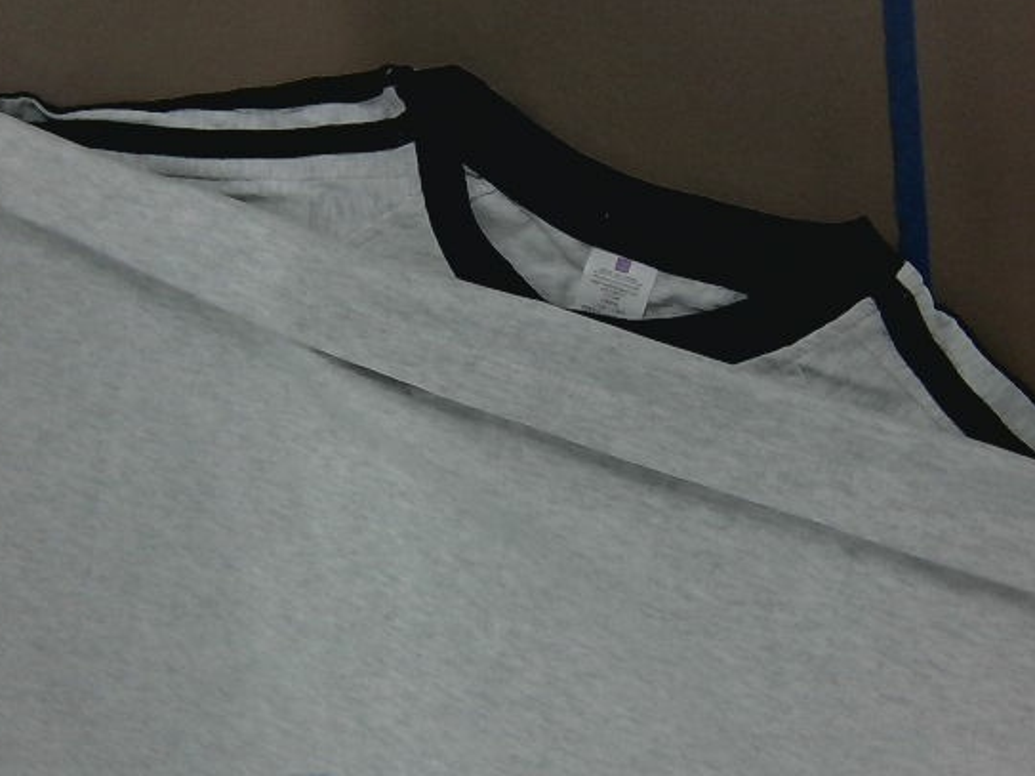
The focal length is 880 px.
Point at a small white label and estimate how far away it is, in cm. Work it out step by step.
Position in the image: (616, 285)
Opposite edges: (583, 277), (646, 298)
Span in the image = sqrt((646 - 583)^2 + (298 - 277)^2) = 66 px
Actual span ≈ 2.4 cm
Depth = focal length * actual span / span in the image = 880 * 2.4 / 66 = 32.0 cm
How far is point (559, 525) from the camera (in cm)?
32.5
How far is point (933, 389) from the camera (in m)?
0.297
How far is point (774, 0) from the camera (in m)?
0.311
